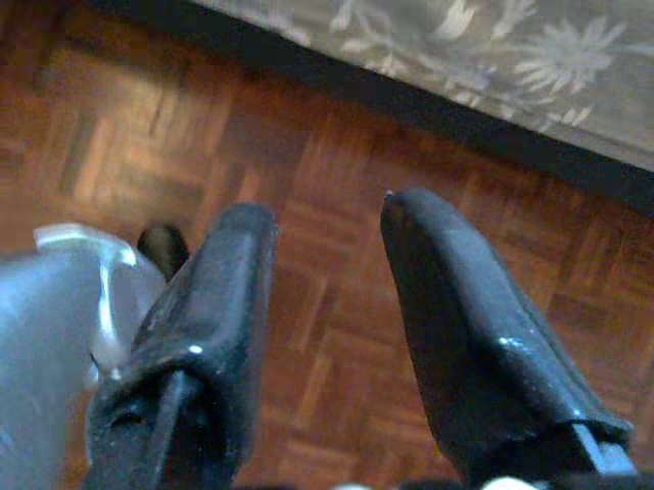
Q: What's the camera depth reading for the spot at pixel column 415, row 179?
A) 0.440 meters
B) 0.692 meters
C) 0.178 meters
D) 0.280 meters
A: B)
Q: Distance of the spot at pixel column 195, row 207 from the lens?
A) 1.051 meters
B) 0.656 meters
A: B)
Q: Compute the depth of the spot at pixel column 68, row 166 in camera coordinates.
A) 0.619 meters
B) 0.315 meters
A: A)
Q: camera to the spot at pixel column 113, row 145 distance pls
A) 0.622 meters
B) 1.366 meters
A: A)
